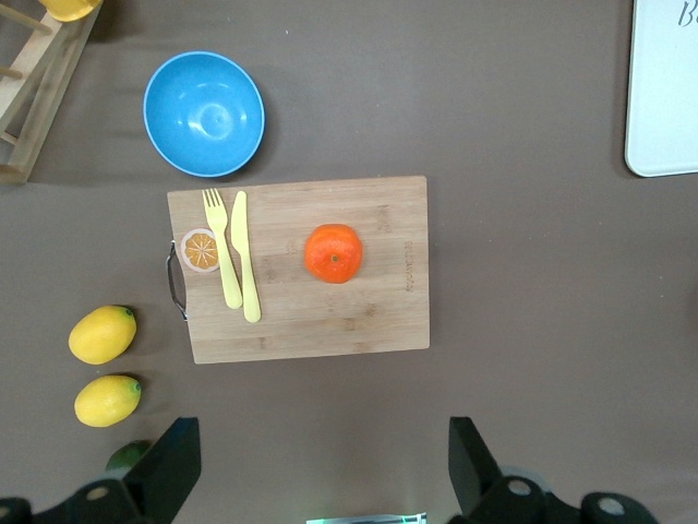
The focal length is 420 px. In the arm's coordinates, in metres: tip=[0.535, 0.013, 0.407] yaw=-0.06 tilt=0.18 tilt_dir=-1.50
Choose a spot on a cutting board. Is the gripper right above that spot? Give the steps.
Cutting board: at (374, 313)
Where the gripper would land: (336, 242)
Offset right in the picture ≈ 0.049 m
Offset up in the picture ≈ -0.113 m
Picture right, in the arm's axes = (cos(yaw), sin(yaw)) = (cos(-0.06), sin(-0.06)) = (0.998, -0.060)
Picture up, in the arm's axes = (-sin(yaw), cos(yaw)) = (0.060, 0.998)
Move = offset right · picture right + offset up · picture up = 0.049 · (0.998, -0.060) + (-0.113) · (0.060, 0.998) = (0.042, -0.116) m
Goal = tip + move = (0.535, 0.013) + (0.042, -0.116) = (0.577, -0.103) m
Distance to move = √(0.042² + (-0.116)²) = 0.123 m
Lined up (within 0.02 m)? 0.123 ≥ 0.02, so no
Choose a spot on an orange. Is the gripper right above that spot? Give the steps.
Orange: at (333, 246)
Where the gripper would land: (336, 242)
Offset right in the picture ≈ -0.004 m
Offset up in the picture ≈ -0.004 m
Picture right, in the arm's axes = (cos(yaw), sin(yaw)) = (cos(-0.06), sin(-0.06)) = (0.998, -0.060)
Picture up, in the arm's axes = (-sin(yaw), cos(yaw)) = (0.060, 0.998)
Move = offset right · picture right + offset up · picture up = -0.004 · (0.998, -0.060) + (-0.004) · (0.060, 0.998) = (-0.004, -0.004) m
Goal = tip + move = (0.535, 0.013) + (-0.004, -0.004) = (0.531, 0.009) m
Distance to move = √((-0.004)² + (-0.004)²) = 0.006 m
Lined up (within 0.02 m)? 0.006 < 0.02, so yes
